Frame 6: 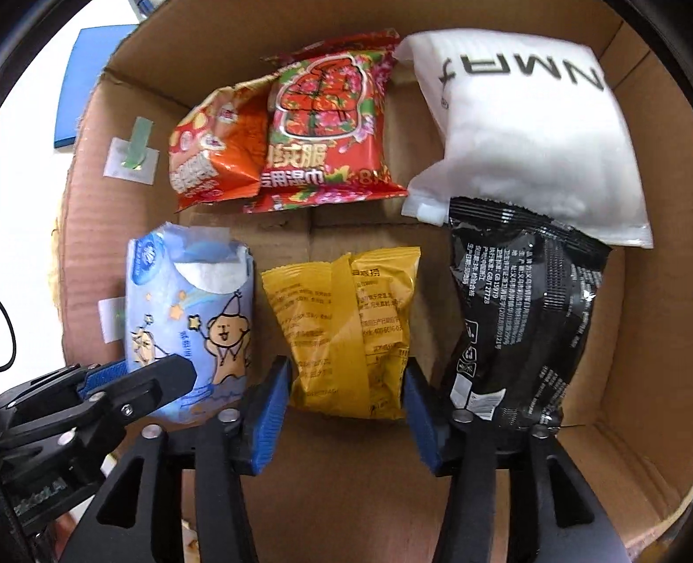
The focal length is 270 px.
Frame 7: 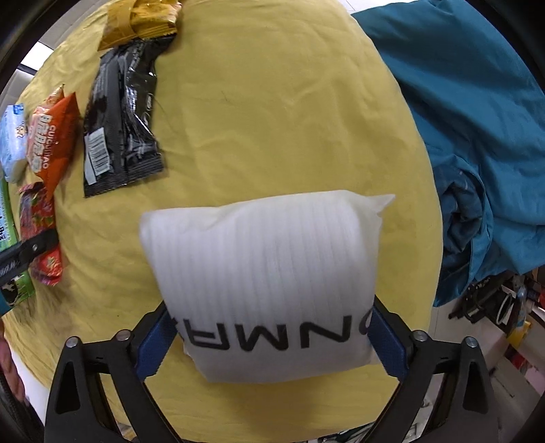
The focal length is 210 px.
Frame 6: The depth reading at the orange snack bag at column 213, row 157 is 9 cm.
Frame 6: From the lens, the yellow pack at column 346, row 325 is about 9 cm away.
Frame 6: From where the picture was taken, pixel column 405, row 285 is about 10 cm away.
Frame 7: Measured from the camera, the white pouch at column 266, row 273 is 7 cm away.
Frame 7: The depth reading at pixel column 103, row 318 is 13 cm.
